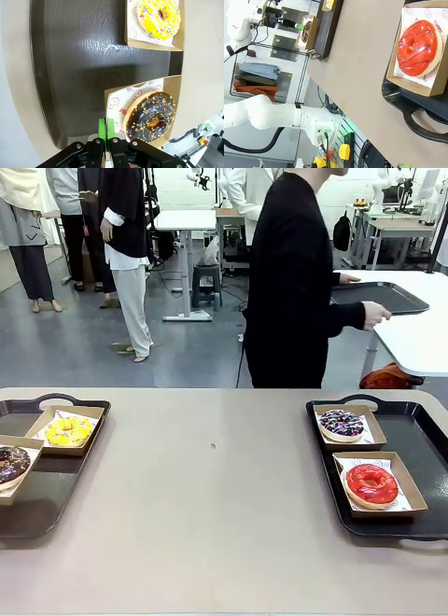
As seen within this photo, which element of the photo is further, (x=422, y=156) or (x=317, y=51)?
(x=317, y=51)

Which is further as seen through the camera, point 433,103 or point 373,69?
point 373,69

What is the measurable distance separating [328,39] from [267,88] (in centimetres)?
369.6

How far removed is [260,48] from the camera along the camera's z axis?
14.357ft

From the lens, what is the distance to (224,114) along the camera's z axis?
930 millimetres

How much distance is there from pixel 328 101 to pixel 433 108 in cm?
79.5

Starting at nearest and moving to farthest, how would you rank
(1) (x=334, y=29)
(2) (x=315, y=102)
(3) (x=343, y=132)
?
(1) (x=334, y=29) → (3) (x=343, y=132) → (2) (x=315, y=102)

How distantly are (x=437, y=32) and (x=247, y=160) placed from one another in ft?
16.47

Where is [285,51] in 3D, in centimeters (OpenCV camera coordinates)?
(-95.4, -62.0, 449.3)

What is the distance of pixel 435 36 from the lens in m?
0.33

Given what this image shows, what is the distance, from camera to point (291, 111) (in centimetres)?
104.8

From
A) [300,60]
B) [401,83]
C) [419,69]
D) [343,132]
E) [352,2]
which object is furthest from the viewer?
[300,60]

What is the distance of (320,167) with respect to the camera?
981 millimetres

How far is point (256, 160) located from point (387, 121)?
480.0 centimetres

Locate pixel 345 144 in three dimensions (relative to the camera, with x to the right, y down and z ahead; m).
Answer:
(0.036, 0.230, 0.894)

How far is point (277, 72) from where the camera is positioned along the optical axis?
4.50 m

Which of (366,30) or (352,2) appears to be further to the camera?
(352,2)

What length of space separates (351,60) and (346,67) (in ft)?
0.11

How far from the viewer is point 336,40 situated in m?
0.87

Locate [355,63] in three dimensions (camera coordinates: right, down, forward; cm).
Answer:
(5.5, -5.6, 66.3)

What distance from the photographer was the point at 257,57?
4397 mm

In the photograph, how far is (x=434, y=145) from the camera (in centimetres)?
33.3

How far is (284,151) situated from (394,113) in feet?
15.38
